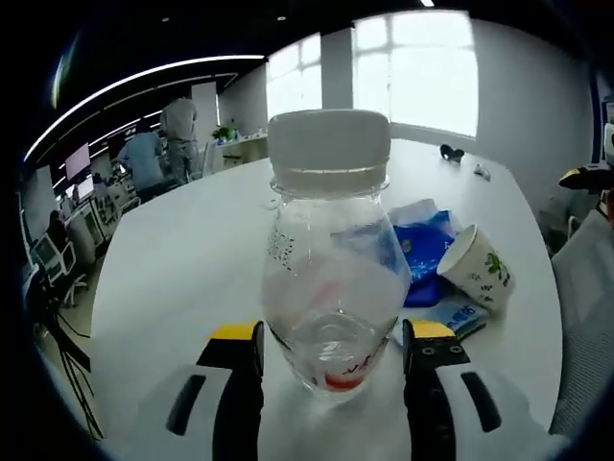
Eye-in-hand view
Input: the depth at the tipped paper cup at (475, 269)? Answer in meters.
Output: 0.155 m
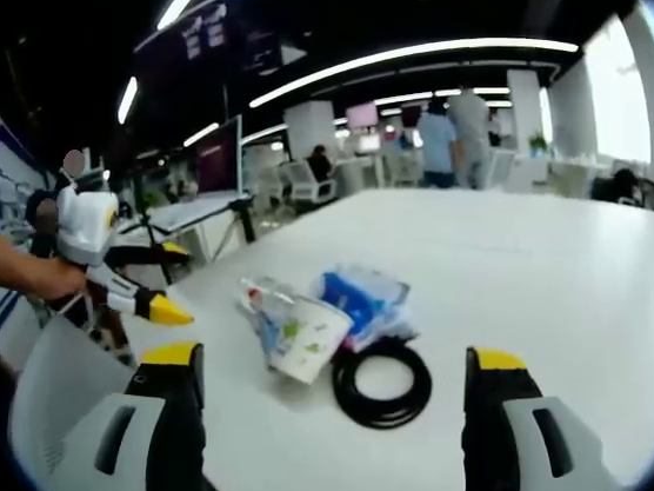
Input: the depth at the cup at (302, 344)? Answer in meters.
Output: 0.232 m
